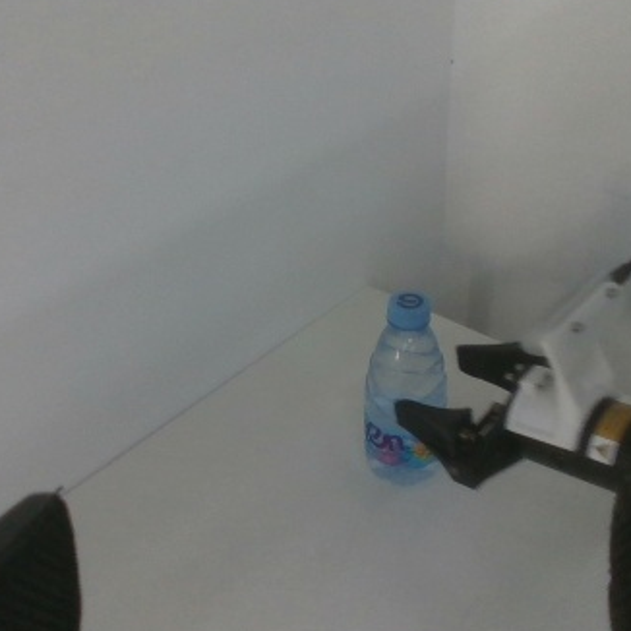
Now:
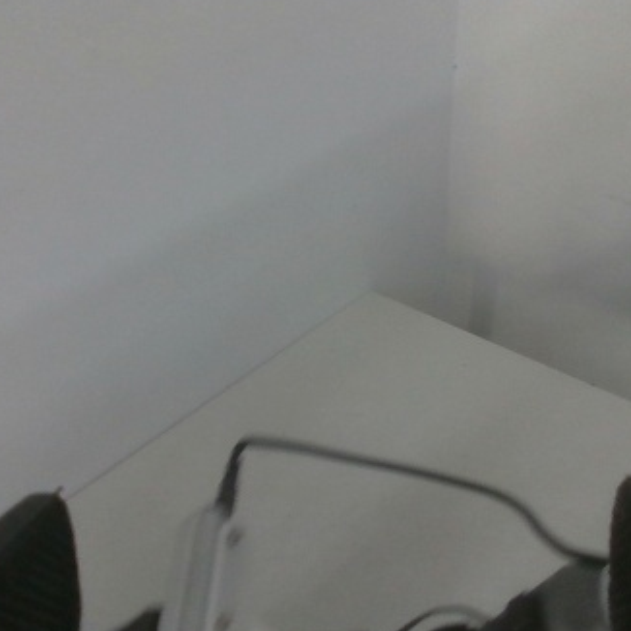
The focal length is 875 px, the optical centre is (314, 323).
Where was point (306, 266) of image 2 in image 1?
[303, 261]
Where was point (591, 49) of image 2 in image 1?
[588, 43]
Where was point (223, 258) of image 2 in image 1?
[220, 253]
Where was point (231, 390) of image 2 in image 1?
[228, 385]
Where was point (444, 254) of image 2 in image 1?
[441, 249]
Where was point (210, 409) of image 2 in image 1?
[207, 405]
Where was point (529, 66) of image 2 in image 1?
[526, 61]
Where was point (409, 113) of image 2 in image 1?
[406, 108]
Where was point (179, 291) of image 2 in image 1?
[176, 287]
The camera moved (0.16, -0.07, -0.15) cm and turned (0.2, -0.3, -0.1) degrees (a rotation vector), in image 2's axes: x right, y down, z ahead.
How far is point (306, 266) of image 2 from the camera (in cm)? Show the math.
Match in image 1: (303, 261)
Lens distortion: small
With the camera's turn undone = (303, 261) rotated by (-0.2, 0.3, 0.1) degrees = (308, 264)
Parallax in x = 308 - 306 = 2 px, too small to triangulate
Depth: about 87.6 cm
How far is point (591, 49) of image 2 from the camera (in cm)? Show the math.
Match in image 1: (588, 43)
Lens distortion: small
With the camera's turn undone = (588, 43) rotated by (-0.2, 0.3, 0.1) degrees = (593, 46)
Parallax in y = 46 - 49 = -3 px, too small to triangulate
Depth: about 79.0 cm
